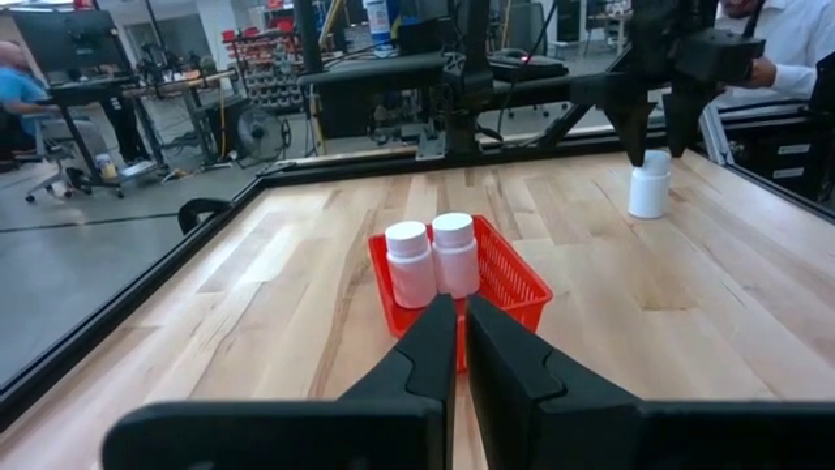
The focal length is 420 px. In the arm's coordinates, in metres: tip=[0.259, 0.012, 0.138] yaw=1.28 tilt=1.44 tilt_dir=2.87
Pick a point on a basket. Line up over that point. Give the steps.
Basket: at (509, 280)
Spot straight below the gripper: below the picture
Error right in the picture ≈ 0.047 m
Error up in the picture ≈ 0.207 m
Picture right, in the arm's axes = (cos(yaw), sin(yaw)) = (cos(1.28), sin(1.28)) = (0.287, 0.958)
Picture up, in the arm's axes = (-sin(yaw), cos(yaw)) = (-0.958, 0.287)
Move = error right · picture right + error up · picture up = 0.047 · (0.287, 0.958) + 0.207 · (-0.958, 0.287) = (-0.185, 0.104) m
Goal = tip + move = (0.259, 0.012) + (-0.185, 0.104) = (0.074, 0.116) m
Distance to move = √((-0.185)² + 0.104²) = 0.212 m
Lined up already (within 0.02 m)? 0.212 ≥ 0.02, so no
